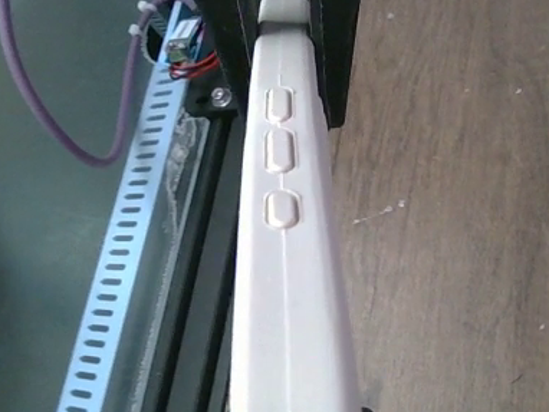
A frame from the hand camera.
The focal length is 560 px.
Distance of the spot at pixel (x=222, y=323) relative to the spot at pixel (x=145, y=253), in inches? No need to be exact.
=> The distance is about 3 in.
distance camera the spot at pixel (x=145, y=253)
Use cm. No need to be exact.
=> Close to 40 cm.
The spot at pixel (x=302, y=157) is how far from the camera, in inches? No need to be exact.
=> Around 3 in.
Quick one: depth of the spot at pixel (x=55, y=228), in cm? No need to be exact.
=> Maybe 45 cm.
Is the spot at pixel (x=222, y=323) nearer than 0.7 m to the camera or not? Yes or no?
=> yes
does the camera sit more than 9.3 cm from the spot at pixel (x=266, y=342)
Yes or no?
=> no
